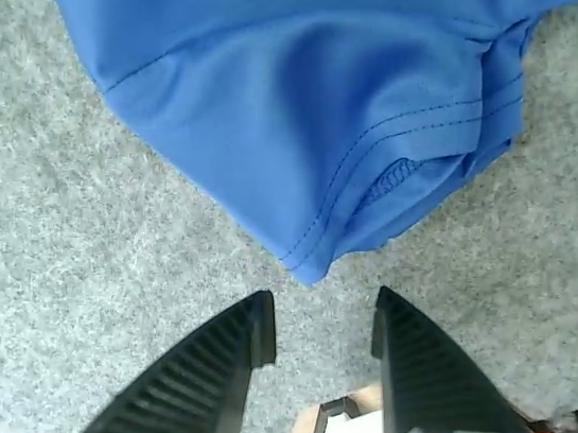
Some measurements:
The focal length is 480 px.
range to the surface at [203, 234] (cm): 21
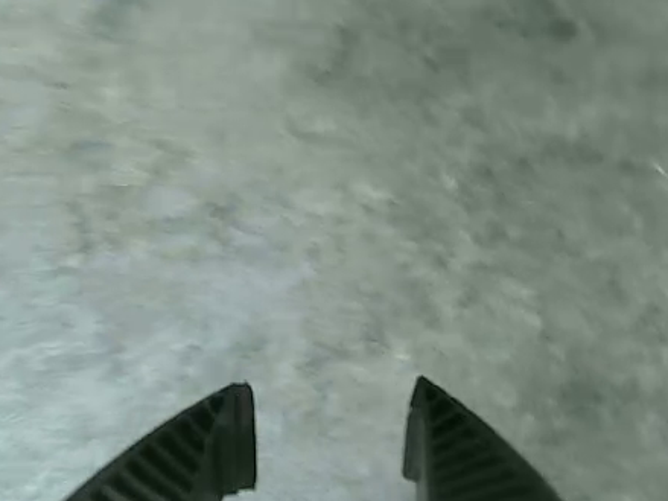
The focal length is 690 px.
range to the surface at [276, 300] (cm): 22
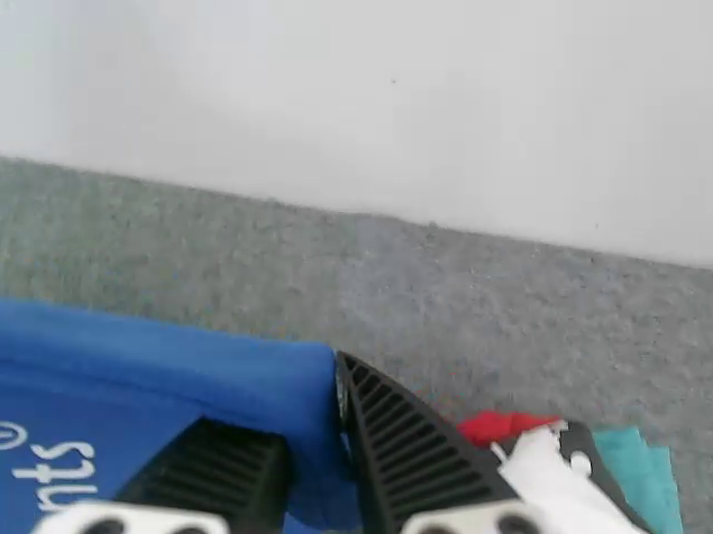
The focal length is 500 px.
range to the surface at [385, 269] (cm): 43
